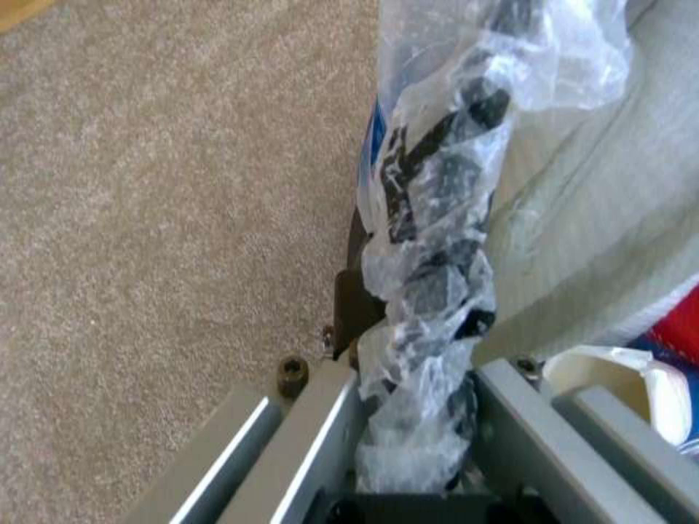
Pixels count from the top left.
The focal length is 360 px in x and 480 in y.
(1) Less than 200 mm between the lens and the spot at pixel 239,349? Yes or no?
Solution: no
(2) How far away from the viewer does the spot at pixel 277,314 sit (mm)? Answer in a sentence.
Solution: Along the camera's viewing axis, the spot at pixel 277,314 is 352 mm out.
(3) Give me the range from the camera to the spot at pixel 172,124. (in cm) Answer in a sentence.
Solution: The spot at pixel 172,124 appears at a camera distance of 36.9 cm.
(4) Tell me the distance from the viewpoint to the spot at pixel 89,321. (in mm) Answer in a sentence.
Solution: Along the camera's viewing axis, the spot at pixel 89,321 is 337 mm out.
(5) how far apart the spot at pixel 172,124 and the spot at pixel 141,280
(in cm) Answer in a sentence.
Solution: In the real scene, the spot at pixel 172,124 and the spot at pixel 141,280 are separated by 12.6 cm, point to point.
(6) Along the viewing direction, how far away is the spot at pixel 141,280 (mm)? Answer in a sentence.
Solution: The camera sees the spot at pixel 141,280 at a depth of 346 mm.
